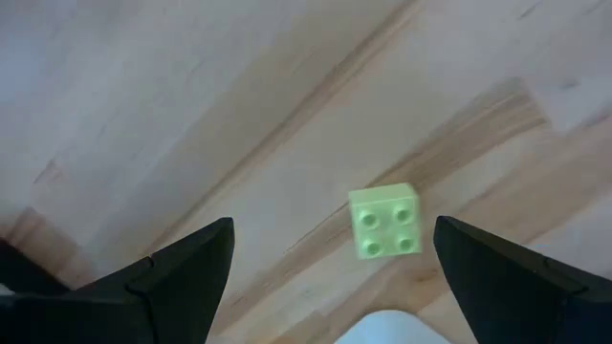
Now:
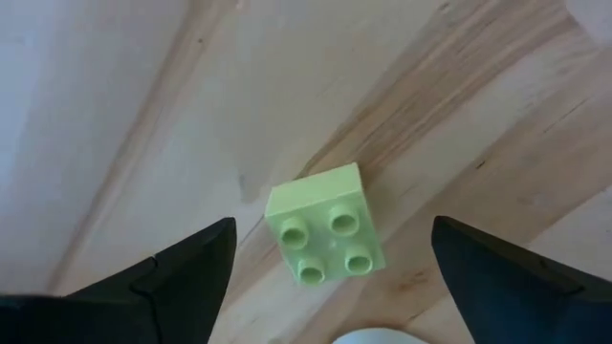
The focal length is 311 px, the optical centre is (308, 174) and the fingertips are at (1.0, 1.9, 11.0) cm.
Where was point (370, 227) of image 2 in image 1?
[417, 222]
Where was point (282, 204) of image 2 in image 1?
[362, 199]
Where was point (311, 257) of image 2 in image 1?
[375, 237]
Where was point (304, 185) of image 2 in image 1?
[374, 191]
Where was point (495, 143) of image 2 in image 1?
[495, 184]
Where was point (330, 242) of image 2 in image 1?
[388, 228]
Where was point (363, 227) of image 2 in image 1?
[413, 221]
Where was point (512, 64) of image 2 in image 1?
[507, 139]
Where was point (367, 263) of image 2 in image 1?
[410, 246]
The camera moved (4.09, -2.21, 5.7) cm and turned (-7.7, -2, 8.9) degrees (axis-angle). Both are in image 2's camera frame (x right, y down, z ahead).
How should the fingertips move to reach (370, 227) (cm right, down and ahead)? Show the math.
Match in image 1: (417, 222)
Lens distortion: small
With the camera's turn undone = (417, 222) rotated by (7.7, 2, -8.9) degrees = (431, 162)
Parallax in y = 162 - 227 = -65 px
Pixels from centre = 162 - 174 = -12 px
Depth = (focal length * move down - pixels from centre * move ahead) / parallax = (311 * (-2.21) - (-12) * 5.7) / (-65) = (-687.31 - (-68.4)) / (-65) = -618.91 / (-65) = 9.5 cm
Right of the camera = (x - centre x) * depth / focal length = (370 - 308) * 9.5 / 311 = 1.9 cm
Down from the camera = (y - centre y) * depth / focal length = (227 - 174) * 9.5 / 311 = 1.6 cm
Offset = (right, down, depth) - fingertips = (1.9, 1.6, 9.5) - (1.0, 1.9, 11.0) = (0.9, -0.3, -1.5) cm
Between the fingers? yes
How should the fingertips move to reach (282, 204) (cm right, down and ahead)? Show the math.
Match in image 1: (362, 199)
Lens distortion: small
With the camera's turn undone = (362, 199) rotated by (7.7, 2, -8.9) degrees = (373, 148)
Parallax in x = 373 - 282 = 91 px
Pixels from centre = 373 - 308 = 65 px
Depth = (focal length * move right - pixels from centre * move ahead) / parallax = (311 * 4.09 - 65 * 5.7) / 91 = (1271.99 - 370.5) / 91 = 901.49 / 91 = 9.9 cm
Right of the camera = (x - centre x) * depth / focal length = (282 - 308) * 9.9 / 311 = -0.8 cm
Down from the camera = (y - centre y) * depth / focal length = (204 - 174) * 9.9 / 311 = 1.0 cm
Offset = (right, down, depth) - fingertips = (-0.8, 1.0, 9.9) - (1.0, 1.9, 11.0) = (-1.8, -0.9, -1.1) cm
Between the fingers? maybe
